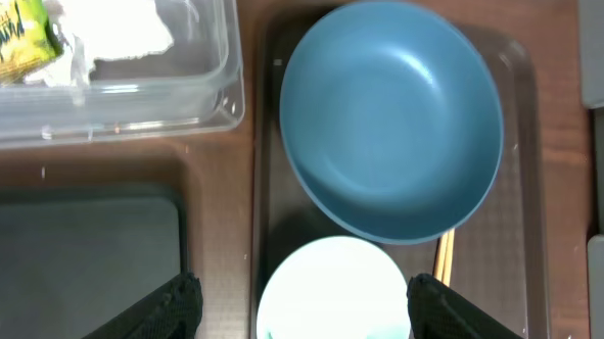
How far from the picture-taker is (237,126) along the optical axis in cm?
28.6

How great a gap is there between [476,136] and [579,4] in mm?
268

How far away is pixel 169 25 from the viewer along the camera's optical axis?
273mm

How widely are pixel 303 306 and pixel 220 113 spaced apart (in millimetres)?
176

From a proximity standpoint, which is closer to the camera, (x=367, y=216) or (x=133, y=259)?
(x=133, y=259)

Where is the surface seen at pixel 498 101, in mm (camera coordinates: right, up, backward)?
(174, 60, -292)

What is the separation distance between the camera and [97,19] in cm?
23.4

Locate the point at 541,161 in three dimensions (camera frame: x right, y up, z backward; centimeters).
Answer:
(26.7, 0.9, -36.5)

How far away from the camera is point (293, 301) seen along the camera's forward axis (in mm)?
271

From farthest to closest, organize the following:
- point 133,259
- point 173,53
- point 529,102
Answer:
point 529,102
point 173,53
point 133,259

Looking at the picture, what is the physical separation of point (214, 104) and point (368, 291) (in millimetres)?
205

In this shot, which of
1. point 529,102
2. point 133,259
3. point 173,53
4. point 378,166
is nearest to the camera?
point 133,259

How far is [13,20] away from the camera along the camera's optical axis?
0.700 feet

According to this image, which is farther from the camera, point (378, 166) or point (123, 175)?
point (378, 166)

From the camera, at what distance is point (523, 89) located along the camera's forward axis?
36.5 centimetres

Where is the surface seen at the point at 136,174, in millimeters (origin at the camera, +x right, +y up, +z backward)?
(-131, -4, -262)

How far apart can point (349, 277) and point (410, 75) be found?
0.199 m

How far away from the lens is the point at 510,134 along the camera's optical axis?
35.5cm

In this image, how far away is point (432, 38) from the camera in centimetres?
29.6

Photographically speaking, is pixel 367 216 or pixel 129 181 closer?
pixel 129 181

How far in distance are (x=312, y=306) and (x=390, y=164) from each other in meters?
0.146

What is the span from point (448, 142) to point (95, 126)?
30.6 cm

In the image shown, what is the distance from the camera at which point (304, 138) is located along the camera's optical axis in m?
0.285
